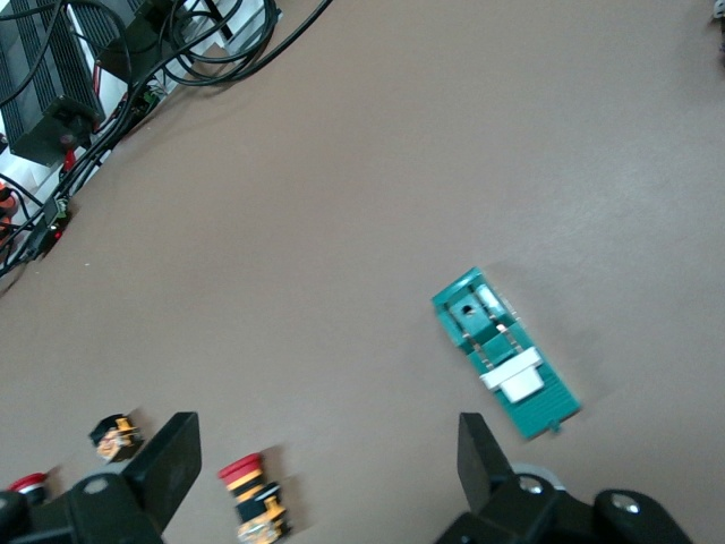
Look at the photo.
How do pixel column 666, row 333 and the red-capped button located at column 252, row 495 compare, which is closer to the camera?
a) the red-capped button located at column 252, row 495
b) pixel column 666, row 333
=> b)
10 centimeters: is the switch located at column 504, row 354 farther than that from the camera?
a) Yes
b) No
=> a)
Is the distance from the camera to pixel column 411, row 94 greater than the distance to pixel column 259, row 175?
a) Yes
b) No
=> b)
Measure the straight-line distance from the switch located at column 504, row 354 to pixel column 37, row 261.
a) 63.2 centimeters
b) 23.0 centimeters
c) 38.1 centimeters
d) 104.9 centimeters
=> a)
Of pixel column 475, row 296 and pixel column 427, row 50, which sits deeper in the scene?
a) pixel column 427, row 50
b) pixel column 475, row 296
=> a)
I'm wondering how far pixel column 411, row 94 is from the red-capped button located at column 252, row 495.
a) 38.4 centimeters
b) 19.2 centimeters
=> a)
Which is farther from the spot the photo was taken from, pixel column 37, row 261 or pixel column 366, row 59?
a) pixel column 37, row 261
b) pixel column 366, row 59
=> a)
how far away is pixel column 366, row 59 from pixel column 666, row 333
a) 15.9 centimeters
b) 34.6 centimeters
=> b)
